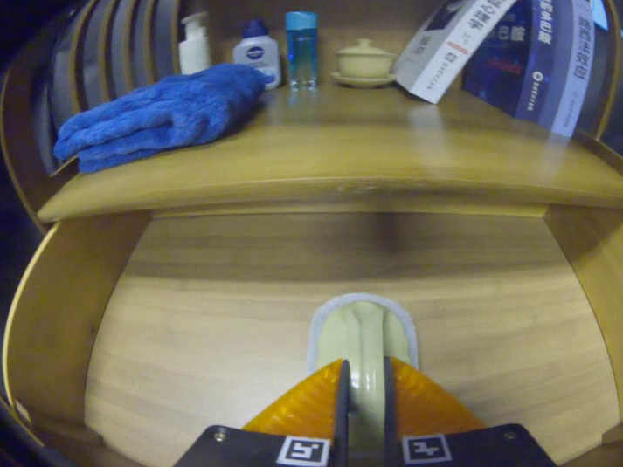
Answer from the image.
> For this image, determine the depth of the open drawer at pixel (223, 339). A rough figure will do. Spell it out.
Twenty centimetres.
> Tell me if pixel (440, 44) is nearer to the camera than 10 centimetres. (yes/no)
No.
> Which has the lower depth value, the pale brush at pixel (363, 339) or pixel (494, 92)?
The pale brush at pixel (363, 339).
> Which is the far one, pixel (341, 106) or pixel (517, 307)?
Pixel (341, 106).
